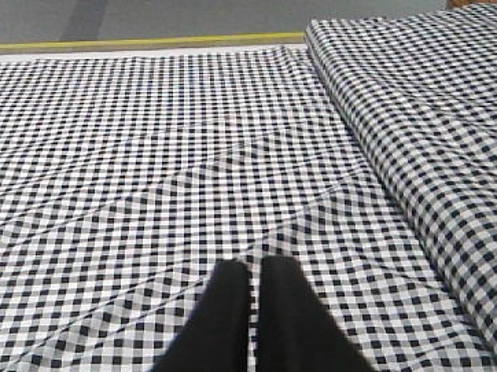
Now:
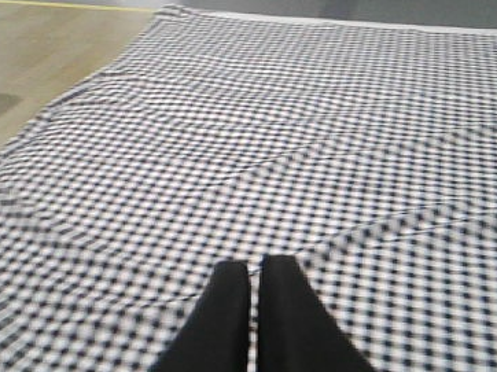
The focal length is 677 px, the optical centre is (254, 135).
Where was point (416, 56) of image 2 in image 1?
[138, 89]
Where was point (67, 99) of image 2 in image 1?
out of view
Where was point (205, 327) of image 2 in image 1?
on the gripper
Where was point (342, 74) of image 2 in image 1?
[52, 123]
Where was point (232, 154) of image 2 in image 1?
out of view
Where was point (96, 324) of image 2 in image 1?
out of view
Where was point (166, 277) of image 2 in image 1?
out of view
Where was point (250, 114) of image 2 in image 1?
out of view
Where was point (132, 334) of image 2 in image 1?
out of view
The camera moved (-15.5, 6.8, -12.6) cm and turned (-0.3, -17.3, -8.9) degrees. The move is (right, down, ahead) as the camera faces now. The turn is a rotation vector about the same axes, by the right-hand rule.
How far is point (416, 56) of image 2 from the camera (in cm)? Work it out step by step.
In image 1: (138, 89)
Lens distortion: small
With the camera's turn undone = (138, 89) rotated by (0.3, 17.3, 8.9) degrees = (352, 84)
Disparity in x = 352 − 416 = -64 px
Pixels from centre = 352 − 254 = 98 px
Depth = (focal length × move right − pixels from centre × move ahead) / disparity = (677 × (-15.5) − 98 × (-12.6)) / (-64) = (-10493.5 − (-1234.8)) / (-64) = -9258.7 / (-64) = 144.7 cm
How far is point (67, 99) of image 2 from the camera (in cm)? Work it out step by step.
In image 1: out of view, so can't triangulate
Depth ≈ 129.9 cm
